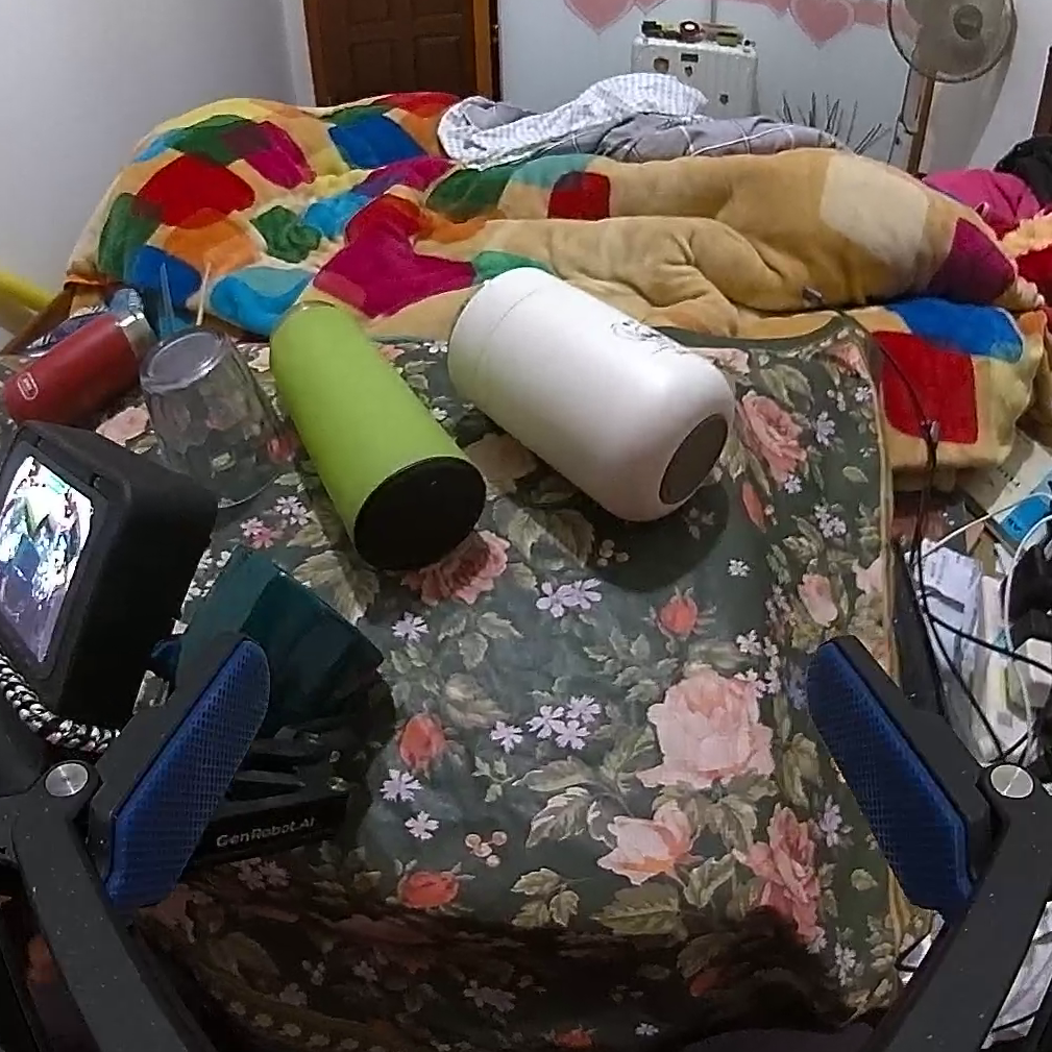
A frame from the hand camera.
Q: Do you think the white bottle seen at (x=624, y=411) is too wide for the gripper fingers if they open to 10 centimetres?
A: no
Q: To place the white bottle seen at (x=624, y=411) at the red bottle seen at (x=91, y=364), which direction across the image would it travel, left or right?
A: left
